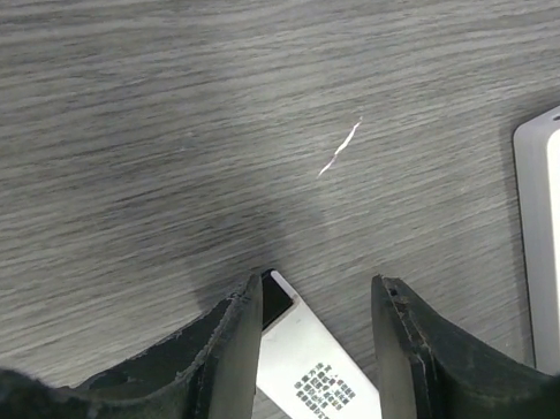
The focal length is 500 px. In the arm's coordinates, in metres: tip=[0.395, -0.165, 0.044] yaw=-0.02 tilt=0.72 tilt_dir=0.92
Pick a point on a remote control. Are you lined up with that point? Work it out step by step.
Remote control: at (559, 141)
Spot straight below the gripper: (283, 250)
Gap right in the image ≈ 0.109 m
Gap up in the image ≈ 0.033 m
Image right, in the arm's axes = (cos(yaw), sin(yaw)) = (cos(-0.02), sin(-0.02)) = (1.000, -0.020)
Image up, in the arm's axes = (-sin(yaw), cos(yaw)) = (0.020, 1.000)
Move = gap right · image right + gap up · image up = 0.109 · (1.000, -0.020) + 0.033 · (0.020, 1.000) = (0.110, 0.031) m
Target = tip + move = (0.395, -0.165) + (0.110, 0.031) = (0.505, -0.134) m
Distance to move = √(0.110² + 0.031²) = 0.114 m
Lined up (within 0.02 m)? 0.114 ≥ 0.02, so no
